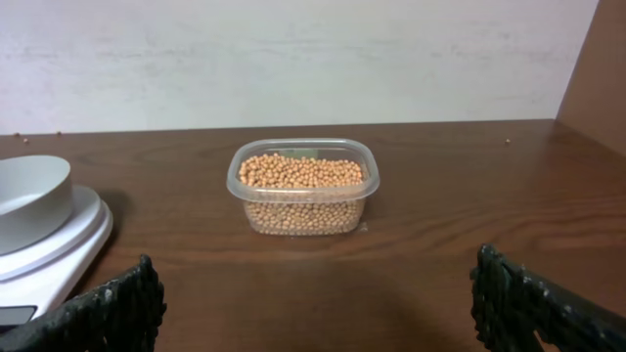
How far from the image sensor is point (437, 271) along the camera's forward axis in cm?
30.9

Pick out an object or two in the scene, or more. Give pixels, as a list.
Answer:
- clear tub (235,183)

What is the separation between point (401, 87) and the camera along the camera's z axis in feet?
1.933

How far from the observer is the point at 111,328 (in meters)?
0.075

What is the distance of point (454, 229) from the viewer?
36.1cm

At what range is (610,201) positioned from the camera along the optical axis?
40.4cm

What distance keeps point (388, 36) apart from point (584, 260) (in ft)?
1.372

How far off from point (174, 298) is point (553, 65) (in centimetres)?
72.1

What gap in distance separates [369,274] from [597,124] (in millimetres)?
544

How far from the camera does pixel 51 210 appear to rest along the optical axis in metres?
0.290

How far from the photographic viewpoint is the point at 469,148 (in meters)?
0.534

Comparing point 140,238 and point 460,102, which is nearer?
point 140,238

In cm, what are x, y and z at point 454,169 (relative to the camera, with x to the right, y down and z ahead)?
(21.7, -0.7, 47.5)

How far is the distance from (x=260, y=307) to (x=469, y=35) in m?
0.552

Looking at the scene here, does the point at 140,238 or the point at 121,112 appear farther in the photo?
the point at 121,112

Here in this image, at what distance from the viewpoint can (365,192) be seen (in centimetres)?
31.0

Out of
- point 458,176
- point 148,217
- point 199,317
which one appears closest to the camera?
point 199,317

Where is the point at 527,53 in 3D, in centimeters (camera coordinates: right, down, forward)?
(39.5, -22.0, 57.0)
